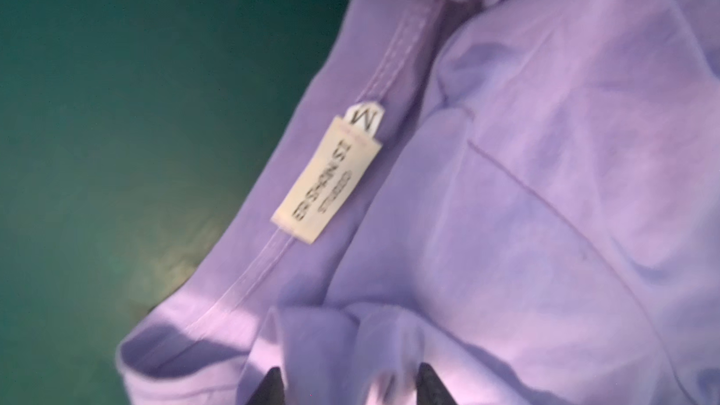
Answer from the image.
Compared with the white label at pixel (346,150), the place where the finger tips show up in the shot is lower.
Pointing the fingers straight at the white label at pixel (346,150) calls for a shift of 0.000m left and 0.054m up.
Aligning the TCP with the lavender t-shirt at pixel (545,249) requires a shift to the right.
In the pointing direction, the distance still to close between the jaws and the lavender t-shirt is 0.023m.
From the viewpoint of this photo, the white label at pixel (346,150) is 0.098m away.
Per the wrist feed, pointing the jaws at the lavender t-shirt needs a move up.
